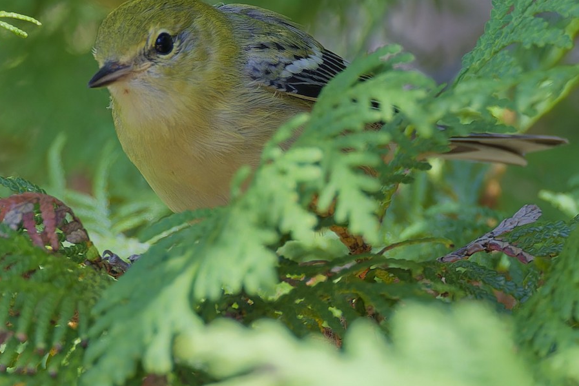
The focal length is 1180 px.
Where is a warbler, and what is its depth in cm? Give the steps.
Pixel: (223, 91)
Edge pixels: (99, 72), (564, 142)
Size in pixels = √((564 - 99)² + (142 - 72)²) = 470 px
Actual size ≈ 11.7 cm
Depth = focal length × actual size / size in pixels = 1180 × 11.7 / 470 = 29.4 cm
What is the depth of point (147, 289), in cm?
18.6
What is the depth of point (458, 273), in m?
0.21
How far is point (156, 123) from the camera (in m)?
0.28
